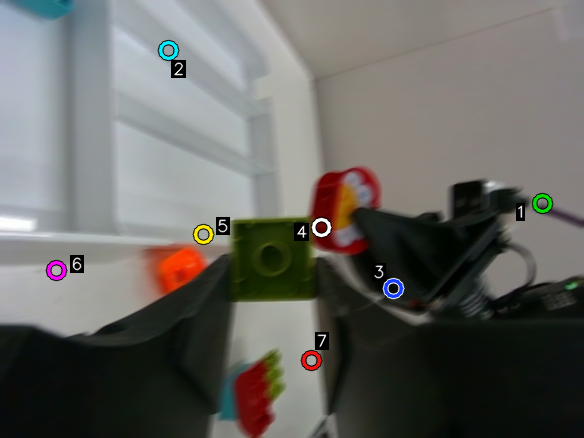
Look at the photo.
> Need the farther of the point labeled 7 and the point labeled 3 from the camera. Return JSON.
{"estimate": "point labeled 7"}
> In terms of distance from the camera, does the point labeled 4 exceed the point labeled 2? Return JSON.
{"estimate": false}
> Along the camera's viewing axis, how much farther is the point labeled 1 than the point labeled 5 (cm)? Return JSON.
{"estimate_cm": 33.2}
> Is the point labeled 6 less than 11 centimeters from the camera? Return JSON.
{"estimate": false}
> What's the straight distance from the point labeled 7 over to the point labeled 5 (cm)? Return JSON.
{"estimate_cm": 33.6}
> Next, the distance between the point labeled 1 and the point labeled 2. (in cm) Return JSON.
{"estimate_cm": 70.8}
